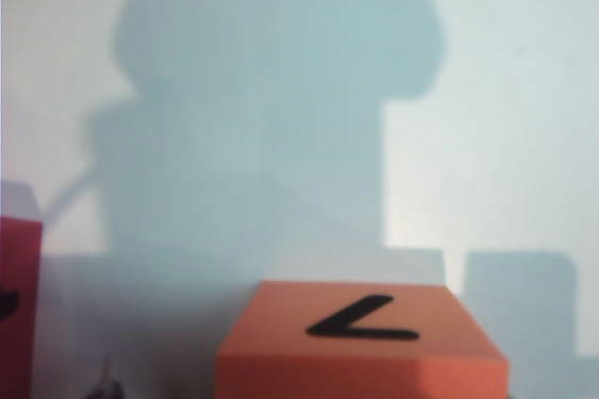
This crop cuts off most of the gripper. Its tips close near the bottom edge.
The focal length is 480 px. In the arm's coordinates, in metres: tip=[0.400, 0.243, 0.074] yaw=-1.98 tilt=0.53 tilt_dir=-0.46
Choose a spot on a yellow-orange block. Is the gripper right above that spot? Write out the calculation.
Yellow-orange block: pixel (334, 369)
Spot straight below the gripper: (301, 391)
Error right in the picture ≈ 0.007 m
Error up in the picture ≈ 0.009 m
Picture right, in the arm's axes = (cos(yaw), sin(yaw)) = (cos(-1.98), sin(-1.98)) = (-0.398, -0.917)
Picture up, in the arm's axes = (-sin(yaw), cos(yaw)) = (0.917, -0.398)
Move = error right × picture right + error up × picture up = 0.007 × (-0.398, -0.917) + 0.009 × (0.917, -0.398) = (0.005, -0.010) m
Goal = tip + move = (0.400, 0.243) + (0.005, -0.010) = (0.405, 0.233) m
Distance to move = √(0.005² + (-0.010)²) = 0.011 m
Lined up (within 0.02 m)? 0.011 < 0.02, so yes
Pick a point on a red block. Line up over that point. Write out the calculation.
Red block: pixel (19, 231)
Spot straight below the gripper: (301, 391)
Error right in the picture ≈ -0.072 m
Error up in the picture ≈ 0.028 m
Picture right, in the arm's axes = (cos(yaw), sin(yaw)) = (cos(-1.98), sin(-1.98)) = (-0.398, -0.917)
Picture up, in the arm's axes = (-sin(yaw), cos(yaw)) = (0.917, -0.398)
Move = error right × picture right + error up × picture up = -0.072 × (-0.398, -0.917) + 0.028 × (0.917, -0.398) = (0.054, 0.055) m
Goal = tip + move = (0.400, 0.243) + (0.054, 0.055) = (0.454, 0.298) m
Distance to move = √(0.054² + 0.055²) = 0.077 m
Lined up before the move (within 0.02 m)? 0.077 ≥ 0.02, so no
